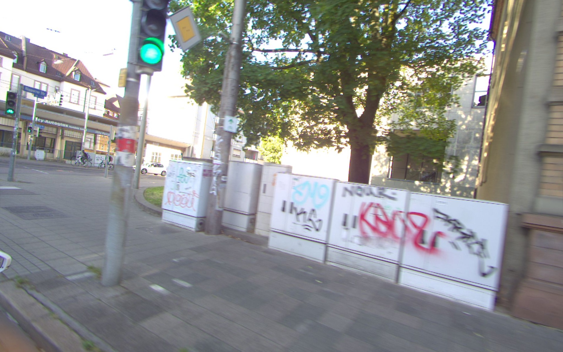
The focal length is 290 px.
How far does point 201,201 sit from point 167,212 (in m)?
1.03

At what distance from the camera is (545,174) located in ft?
12.1

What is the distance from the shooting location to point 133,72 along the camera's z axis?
10.2ft

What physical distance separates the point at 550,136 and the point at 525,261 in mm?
1569

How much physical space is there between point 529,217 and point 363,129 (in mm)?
5626

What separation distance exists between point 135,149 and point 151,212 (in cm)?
487

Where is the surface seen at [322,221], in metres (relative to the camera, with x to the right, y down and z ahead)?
(0.66, 0.61, 4.88)

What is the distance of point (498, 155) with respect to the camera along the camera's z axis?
6704mm

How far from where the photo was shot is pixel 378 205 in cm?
446

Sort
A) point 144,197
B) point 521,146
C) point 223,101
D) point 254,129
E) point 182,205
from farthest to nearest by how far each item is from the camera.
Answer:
point 144,197 → point 254,129 → point 182,205 → point 223,101 → point 521,146

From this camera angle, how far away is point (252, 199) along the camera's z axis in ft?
20.6

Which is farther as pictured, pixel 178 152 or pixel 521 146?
pixel 178 152

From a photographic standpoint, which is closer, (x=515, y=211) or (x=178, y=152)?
(x=515, y=211)

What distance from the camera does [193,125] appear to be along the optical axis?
45719 millimetres

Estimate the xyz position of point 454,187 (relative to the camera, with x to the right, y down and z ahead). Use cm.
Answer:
(1253, 23, 2118)

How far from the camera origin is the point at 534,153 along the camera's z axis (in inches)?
148

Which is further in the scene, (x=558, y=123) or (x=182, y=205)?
(x=182, y=205)

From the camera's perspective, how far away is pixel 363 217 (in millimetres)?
4575

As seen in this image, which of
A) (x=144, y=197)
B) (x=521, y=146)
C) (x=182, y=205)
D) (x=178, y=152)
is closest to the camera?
(x=521, y=146)

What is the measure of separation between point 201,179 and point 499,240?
5.13 meters

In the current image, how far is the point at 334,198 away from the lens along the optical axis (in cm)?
495

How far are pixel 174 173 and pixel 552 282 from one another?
21.5ft

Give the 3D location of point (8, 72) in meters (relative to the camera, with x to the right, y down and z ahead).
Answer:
(-39.20, -15.35, 41.32)
